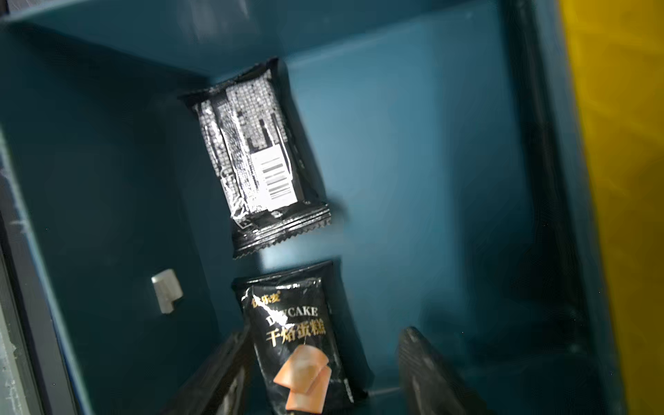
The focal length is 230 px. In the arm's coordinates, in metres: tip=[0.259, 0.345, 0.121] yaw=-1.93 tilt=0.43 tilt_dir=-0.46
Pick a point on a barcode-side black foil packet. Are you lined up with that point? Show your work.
Barcode-side black foil packet: pixel (258, 158)
Spot straight below the gripper: (325, 311)
Offset right in the picture ≈ -0.033 m
Offset up in the picture ≈ 0.072 m
Picture right, in the arm's axes = (cos(yaw), sin(yaw)) = (cos(-1.93), sin(-1.93)) = (-0.352, -0.936)
Picture up, in the arm's axes = (-sin(yaw), cos(yaw)) = (0.936, -0.352)
Move = offset right · picture right + offset up · picture up = -0.033 · (-0.352, -0.936) + 0.072 · (0.936, -0.352) = (0.079, 0.006) m
Goal = tip + move = (0.259, 0.345) + (0.079, 0.006) = (0.338, 0.351) m
Length of the move = √(0.079² + 0.006²) = 0.079 m
Lined up (within 0.02 m)? 0.079 ≥ 0.02, so no
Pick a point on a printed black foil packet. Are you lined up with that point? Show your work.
Printed black foil packet: pixel (305, 345)
Spot straight below the gripper: (325, 311)
Offset right in the picture ≈ -0.010 m
Offset up in the picture ≈ -0.016 m
Picture right, in the arm's axes = (cos(yaw), sin(yaw)) = (cos(-1.93), sin(-1.93)) = (-0.352, -0.936)
Picture up, in the arm's axes = (-sin(yaw), cos(yaw)) = (0.936, -0.352)
Move = offset right · picture right + offset up · picture up = -0.010 · (-0.352, -0.936) + (-0.016) · (0.936, -0.352) = (-0.011, 0.015) m
Goal = tip + move = (0.259, 0.345) + (-0.011, 0.015) = (0.248, 0.360) m
Length of the move = √((-0.011)² + 0.015²) = 0.019 m
Lined up (within 0.02 m)? 0.019 < 0.02, so yes
